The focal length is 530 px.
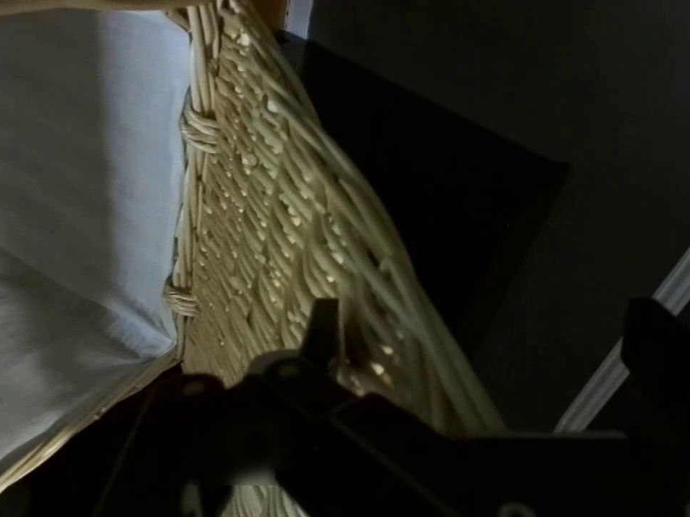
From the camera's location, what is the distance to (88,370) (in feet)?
1.629

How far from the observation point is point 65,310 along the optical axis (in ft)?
1.717

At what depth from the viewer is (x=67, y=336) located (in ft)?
1.669

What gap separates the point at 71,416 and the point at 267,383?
0.426 meters

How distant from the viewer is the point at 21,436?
44.2cm

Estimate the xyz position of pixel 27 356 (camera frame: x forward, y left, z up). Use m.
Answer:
(0.486, 0.279, -0.087)

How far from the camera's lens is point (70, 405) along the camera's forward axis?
0.471m

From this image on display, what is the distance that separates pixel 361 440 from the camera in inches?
3.41

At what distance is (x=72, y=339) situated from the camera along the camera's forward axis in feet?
1.669

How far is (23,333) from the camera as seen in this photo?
497 millimetres

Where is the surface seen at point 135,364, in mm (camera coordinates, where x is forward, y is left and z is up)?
(513, 197, -101)

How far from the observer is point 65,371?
0.489 meters

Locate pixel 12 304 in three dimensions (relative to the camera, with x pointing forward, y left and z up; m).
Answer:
(0.510, 0.306, -0.042)
